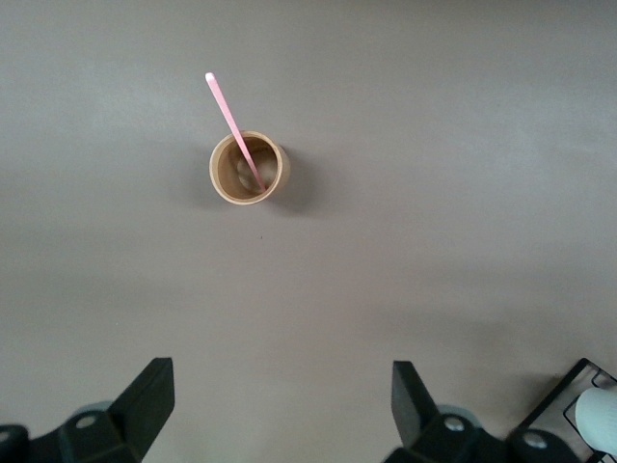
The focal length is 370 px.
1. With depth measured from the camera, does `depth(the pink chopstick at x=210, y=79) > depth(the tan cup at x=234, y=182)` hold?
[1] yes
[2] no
2
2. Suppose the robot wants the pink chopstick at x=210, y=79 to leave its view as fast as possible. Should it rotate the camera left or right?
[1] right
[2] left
1
